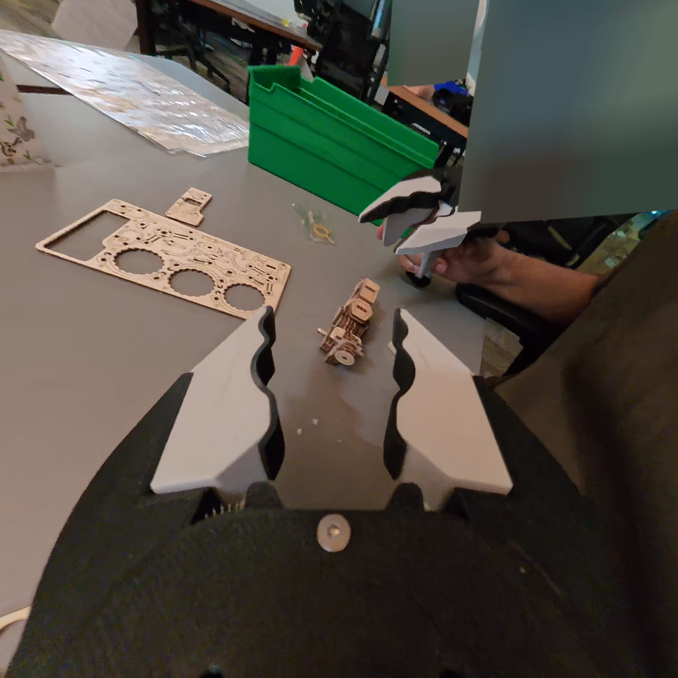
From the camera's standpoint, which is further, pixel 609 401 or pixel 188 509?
pixel 609 401

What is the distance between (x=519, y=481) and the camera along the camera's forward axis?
62 millimetres

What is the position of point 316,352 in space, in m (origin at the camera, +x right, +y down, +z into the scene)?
(-0.019, 0.011, 0.236)

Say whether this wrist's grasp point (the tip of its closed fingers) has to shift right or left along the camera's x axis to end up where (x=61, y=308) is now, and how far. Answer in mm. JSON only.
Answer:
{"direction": "left", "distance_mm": 175}

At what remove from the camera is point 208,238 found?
0.271 m

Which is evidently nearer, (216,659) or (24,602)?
(216,659)

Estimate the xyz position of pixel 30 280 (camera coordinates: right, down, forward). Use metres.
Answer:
(-0.198, -0.037, 0.183)

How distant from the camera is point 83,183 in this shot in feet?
0.842

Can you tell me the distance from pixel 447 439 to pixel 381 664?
4.4cm

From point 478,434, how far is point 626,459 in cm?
18.7

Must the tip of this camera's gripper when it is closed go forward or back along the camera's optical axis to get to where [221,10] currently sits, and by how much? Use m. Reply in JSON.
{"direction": "forward", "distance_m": 1.470}

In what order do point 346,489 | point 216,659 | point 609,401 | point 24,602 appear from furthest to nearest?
point 609,401, point 346,489, point 24,602, point 216,659

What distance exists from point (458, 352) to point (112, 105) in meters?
0.530

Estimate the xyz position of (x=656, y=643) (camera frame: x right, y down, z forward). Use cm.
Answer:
(14.9, 14.3, 13.4)

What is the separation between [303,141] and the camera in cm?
37.7

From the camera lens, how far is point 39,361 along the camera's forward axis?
0.156 m

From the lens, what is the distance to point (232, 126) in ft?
1.549

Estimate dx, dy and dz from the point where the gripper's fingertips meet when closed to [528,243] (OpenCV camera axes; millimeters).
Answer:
(1160, -569, 1592)

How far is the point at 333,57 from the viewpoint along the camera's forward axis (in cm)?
257.2

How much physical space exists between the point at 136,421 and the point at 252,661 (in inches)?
6.12

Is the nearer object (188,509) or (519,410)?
(188,509)

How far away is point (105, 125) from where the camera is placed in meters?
0.332

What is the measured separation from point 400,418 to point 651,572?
18.7 cm

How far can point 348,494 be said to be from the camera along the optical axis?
6.86 inches

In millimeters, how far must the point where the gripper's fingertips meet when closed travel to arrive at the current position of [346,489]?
110

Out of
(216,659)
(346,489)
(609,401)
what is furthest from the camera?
(609,401)

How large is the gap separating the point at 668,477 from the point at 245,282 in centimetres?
30.7
